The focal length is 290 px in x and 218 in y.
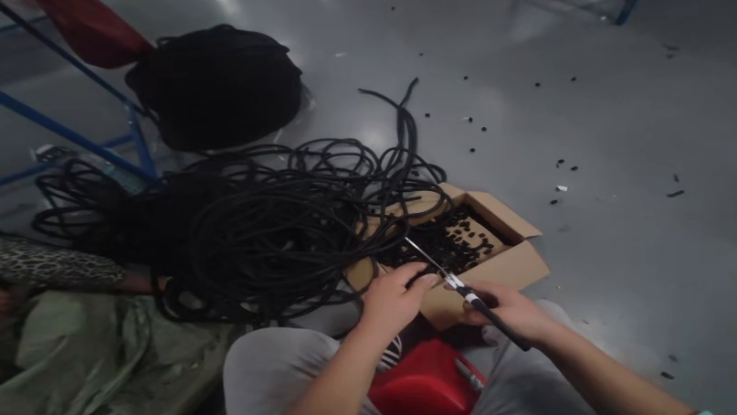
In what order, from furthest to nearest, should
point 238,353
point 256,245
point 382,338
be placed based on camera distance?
point 256,245
point 238,353
point 382,338

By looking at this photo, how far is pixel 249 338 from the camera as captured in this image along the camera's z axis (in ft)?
1.398

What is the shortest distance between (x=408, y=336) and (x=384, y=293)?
21.50 inches

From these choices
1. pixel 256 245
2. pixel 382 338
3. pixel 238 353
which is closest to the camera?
pixel 382 338

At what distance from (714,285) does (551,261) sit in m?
0.529

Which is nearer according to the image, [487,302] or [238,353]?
[487,302]

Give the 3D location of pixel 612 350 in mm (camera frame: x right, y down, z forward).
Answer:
(721, 550, 671)

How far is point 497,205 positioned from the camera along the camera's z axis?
39.46 inches

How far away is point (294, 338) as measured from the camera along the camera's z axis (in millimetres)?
436

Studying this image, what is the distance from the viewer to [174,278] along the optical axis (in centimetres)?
116.6

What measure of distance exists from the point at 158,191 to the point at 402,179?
874 millimetres

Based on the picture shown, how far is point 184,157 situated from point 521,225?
169.6 cm

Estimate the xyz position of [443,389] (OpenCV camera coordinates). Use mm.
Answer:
(110, 361, 369)

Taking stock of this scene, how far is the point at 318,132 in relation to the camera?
1593 mm

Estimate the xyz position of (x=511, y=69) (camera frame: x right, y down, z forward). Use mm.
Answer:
(729, -906, 1535)

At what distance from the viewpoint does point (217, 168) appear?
1557 millimetres

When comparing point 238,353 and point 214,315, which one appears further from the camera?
point 214,315

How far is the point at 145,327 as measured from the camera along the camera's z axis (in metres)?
0.945

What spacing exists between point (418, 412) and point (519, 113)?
1.525 meters

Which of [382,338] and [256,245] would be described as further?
[256,245]

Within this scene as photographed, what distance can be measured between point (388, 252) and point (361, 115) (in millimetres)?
1011

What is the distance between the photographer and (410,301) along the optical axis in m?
0.275

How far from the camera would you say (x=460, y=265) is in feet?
2.973
